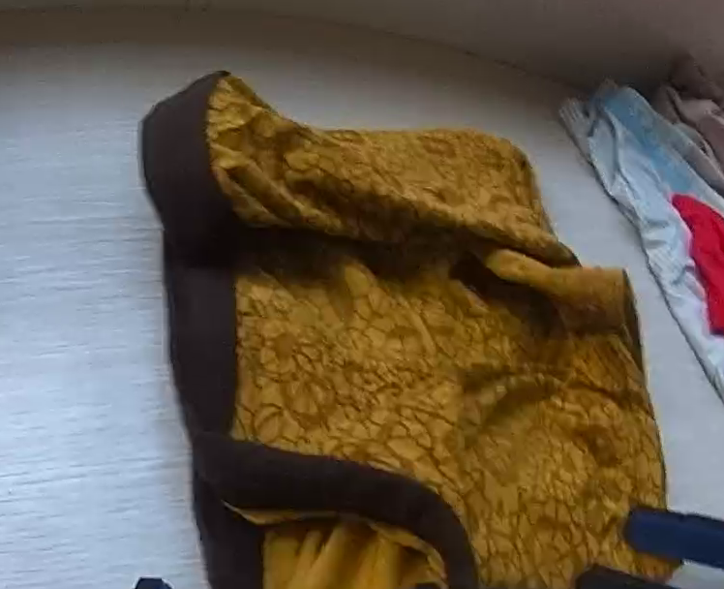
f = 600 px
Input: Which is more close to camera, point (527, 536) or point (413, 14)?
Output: point (527, 536)
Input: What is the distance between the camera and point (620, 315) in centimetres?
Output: 20.6
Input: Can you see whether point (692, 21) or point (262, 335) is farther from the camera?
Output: point (692, 21)
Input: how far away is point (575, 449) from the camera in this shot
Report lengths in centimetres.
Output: 21.1
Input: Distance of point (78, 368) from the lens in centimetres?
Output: 16.6
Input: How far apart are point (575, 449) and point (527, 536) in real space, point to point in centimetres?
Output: 4.5
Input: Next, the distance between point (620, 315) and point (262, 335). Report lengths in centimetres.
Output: 12.9
